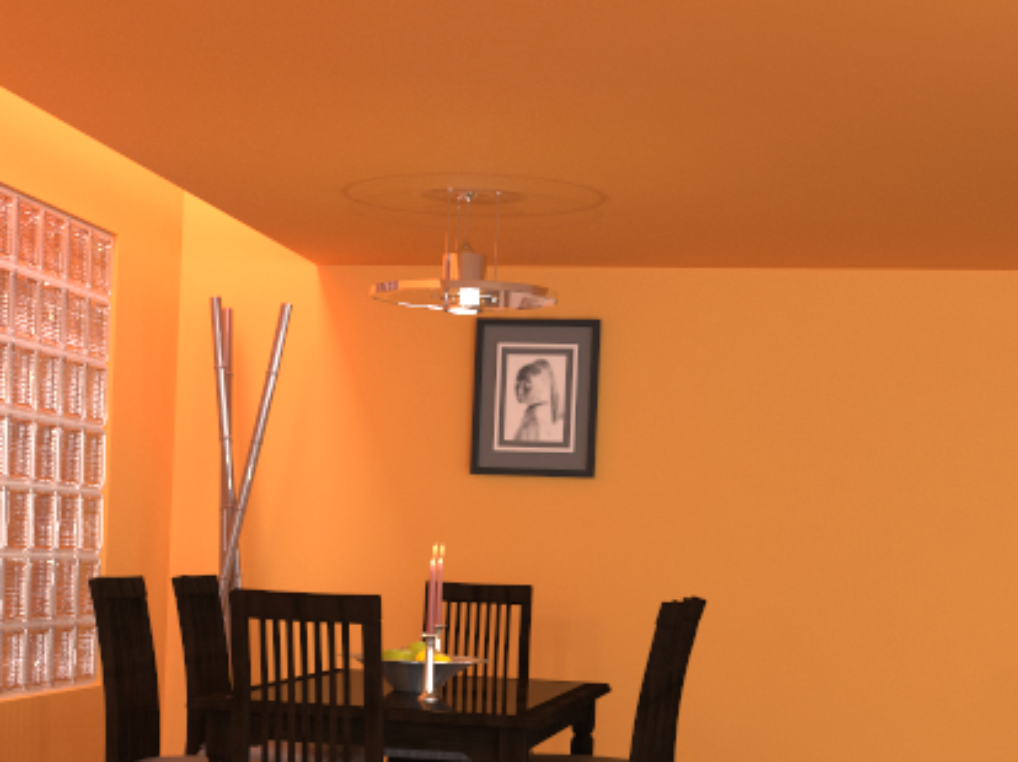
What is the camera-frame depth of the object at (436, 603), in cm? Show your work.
Opposite edges: (439, 543), (436, 647)
Actual size parallel to the image plane ≈ 24.0 cm
Size in pixels = √((439 - 436)² + (647 - 543)²) = 104 px
Focal length ≈ 2180 px
Distance from the camera = focal length · actual size / size in pixels = 2180 · 24.0 / 104 = 503.1 cm
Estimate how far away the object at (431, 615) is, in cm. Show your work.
Opposite edges: (436, 544), (431, 706)
Actual size parallel to the image plane ≈ 33.2 cm
Size in pixels = √((436 - 431)² + (706 - 544)²) = 162 px
Distance from the camera = focal length · actual size / size in pixels = 2180 · 33.2 / 162 = 446.8 cm
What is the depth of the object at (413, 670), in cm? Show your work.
Opposite edges: (351, 663), (480, 672)
Actual size parallel to the image plane ≈ 28.3 cm
Size in pixels = √((480 - 351)² + (672 - 663)²) = 129 px
Distance from the camera = focal length · actual size / size in pixels = 2180 · 28.3 / 129 = 478.2 cm
